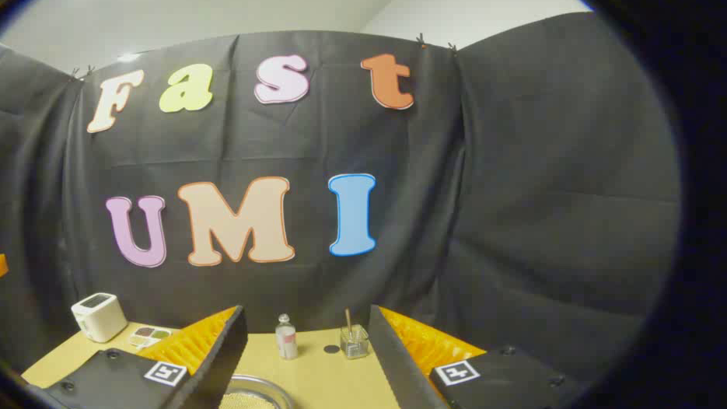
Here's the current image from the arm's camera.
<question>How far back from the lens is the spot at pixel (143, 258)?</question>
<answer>62.3 cm.</answer>
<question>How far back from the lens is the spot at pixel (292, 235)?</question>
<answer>80.9 cm.</answer>
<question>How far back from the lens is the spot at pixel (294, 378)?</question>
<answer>53.7 cm.</answer>
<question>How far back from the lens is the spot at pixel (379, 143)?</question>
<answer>88.2 cm.</answer>
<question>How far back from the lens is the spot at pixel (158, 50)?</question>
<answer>60.3 cm.</answer>
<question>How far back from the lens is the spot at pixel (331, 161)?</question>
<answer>83.5 cm.</answer>
